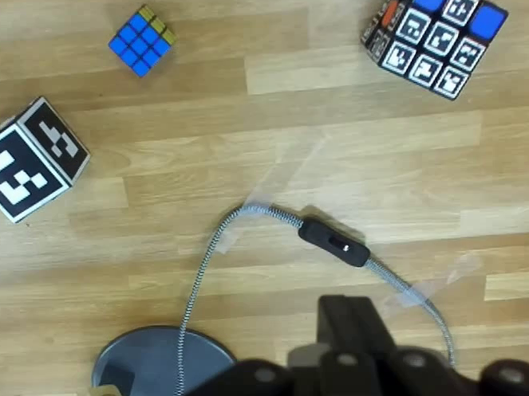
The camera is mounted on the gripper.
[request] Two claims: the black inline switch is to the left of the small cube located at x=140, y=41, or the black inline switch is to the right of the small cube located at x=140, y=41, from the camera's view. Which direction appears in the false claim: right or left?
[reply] left
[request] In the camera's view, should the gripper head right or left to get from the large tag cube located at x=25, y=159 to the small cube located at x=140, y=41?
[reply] right
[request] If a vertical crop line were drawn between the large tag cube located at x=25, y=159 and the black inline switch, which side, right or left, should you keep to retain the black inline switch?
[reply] right
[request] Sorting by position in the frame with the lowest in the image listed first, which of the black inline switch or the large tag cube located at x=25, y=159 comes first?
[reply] the black inline switch
